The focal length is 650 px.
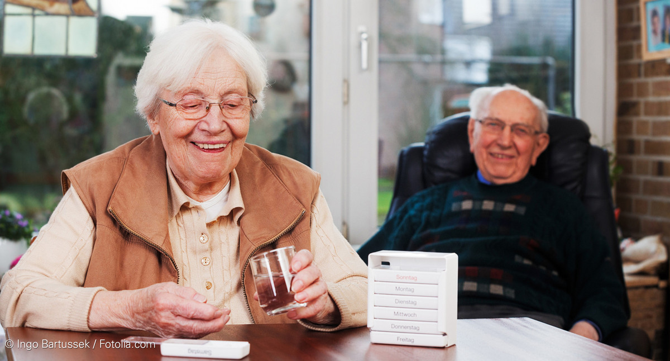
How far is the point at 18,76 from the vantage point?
9.12 ft

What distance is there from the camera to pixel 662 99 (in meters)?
3.02

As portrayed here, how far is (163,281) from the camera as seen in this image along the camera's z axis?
1485 mm

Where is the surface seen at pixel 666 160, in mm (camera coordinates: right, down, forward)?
(1518, -91, 2992)

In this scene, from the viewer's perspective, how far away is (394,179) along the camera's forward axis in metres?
3.16

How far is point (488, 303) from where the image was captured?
7.21 feet

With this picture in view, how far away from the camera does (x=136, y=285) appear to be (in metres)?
1.47

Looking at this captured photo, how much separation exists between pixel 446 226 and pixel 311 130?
897 millimetres

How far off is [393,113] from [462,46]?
1.53 feet

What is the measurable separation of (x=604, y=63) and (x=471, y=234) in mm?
1452

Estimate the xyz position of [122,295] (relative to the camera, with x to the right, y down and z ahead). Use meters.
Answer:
(-0.40, 0.22, 1.25)

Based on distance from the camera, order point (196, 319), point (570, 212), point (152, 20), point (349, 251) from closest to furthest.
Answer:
point (196, 319) < point (349, 251) < point (570, 212) < point (152, 20)

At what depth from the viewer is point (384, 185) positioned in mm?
3121

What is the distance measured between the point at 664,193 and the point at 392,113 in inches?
51.2

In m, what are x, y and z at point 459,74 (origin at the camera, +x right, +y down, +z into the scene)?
(0.60, -0.51, 3.15)

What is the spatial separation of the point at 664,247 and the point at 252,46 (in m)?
2.10

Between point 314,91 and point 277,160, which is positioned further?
point 314,91

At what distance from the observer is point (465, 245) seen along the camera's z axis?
7.65ft

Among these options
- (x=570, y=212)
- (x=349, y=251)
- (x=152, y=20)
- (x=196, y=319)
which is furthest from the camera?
(x=152, y=20)

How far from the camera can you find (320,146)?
3.03m

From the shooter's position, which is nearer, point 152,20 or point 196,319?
point 196,319

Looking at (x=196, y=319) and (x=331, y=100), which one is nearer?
(x=196, y=319)

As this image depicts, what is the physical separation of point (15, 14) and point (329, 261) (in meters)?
2.01
